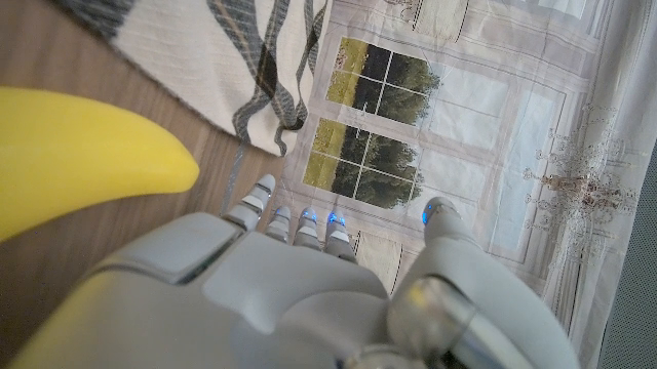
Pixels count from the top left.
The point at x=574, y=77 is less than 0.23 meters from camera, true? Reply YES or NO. NO.
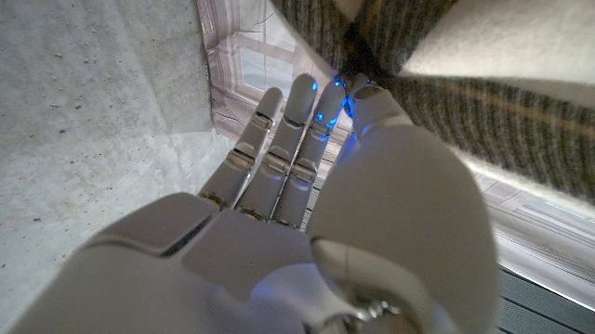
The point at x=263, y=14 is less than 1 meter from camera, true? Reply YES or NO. YES.
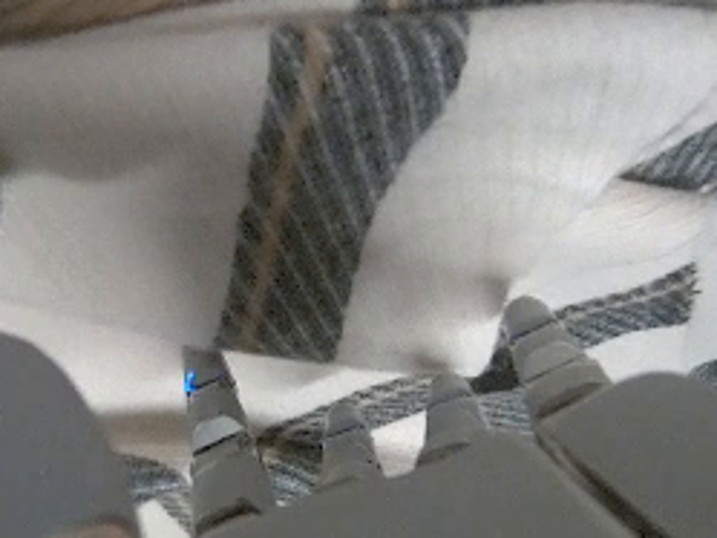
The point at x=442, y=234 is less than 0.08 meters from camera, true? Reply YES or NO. NO.
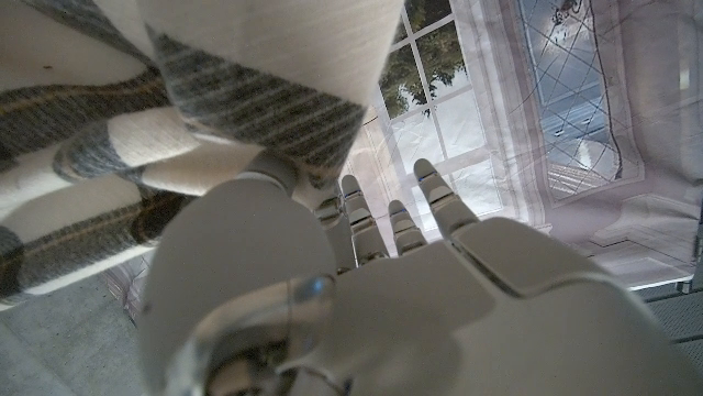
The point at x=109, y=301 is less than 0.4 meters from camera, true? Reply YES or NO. NO.
